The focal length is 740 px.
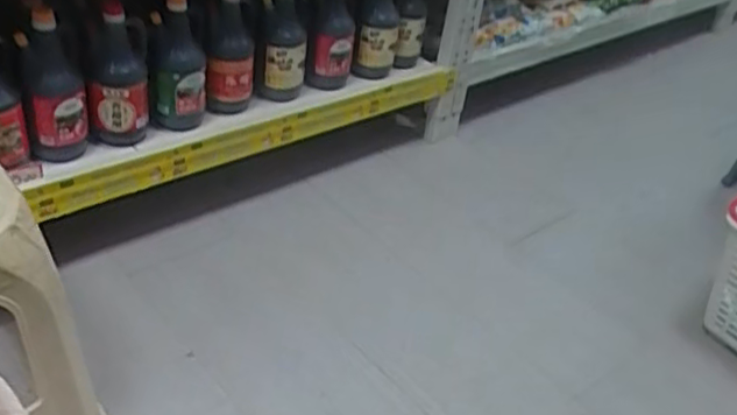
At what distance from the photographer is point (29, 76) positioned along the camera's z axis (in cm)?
103.0

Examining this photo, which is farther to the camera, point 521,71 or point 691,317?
point 521,71

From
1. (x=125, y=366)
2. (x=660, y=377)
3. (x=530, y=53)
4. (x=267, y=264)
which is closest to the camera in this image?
(x=125, y=366)

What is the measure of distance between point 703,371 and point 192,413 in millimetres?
762

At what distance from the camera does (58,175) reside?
1.07 metres

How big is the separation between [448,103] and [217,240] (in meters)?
0.57

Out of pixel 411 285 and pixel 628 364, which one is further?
pixel 411 285

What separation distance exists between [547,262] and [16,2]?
940 mm

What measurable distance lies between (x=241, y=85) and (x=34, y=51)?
0.32m

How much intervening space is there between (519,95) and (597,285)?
2.041 ft

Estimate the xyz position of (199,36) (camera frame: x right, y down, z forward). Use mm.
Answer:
(-266, -269, 1173)

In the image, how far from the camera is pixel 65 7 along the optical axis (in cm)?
111.1

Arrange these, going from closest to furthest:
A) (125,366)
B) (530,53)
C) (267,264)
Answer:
(125,366) → (267,264) → (530,53)

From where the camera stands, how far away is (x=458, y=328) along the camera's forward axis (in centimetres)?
114.6

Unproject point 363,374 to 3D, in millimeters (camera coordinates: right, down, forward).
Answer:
(-7, 240, 1063)

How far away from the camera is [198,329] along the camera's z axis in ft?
3.63

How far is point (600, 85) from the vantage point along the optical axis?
1.92 m

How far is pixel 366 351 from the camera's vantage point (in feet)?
3.61

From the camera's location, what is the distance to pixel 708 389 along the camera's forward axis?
1.08 meters

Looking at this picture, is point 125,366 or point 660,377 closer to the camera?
point 125,366

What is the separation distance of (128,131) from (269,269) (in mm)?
315

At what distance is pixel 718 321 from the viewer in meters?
1.16

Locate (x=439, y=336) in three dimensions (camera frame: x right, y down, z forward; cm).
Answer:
(10.9, 19.7, 112.9)
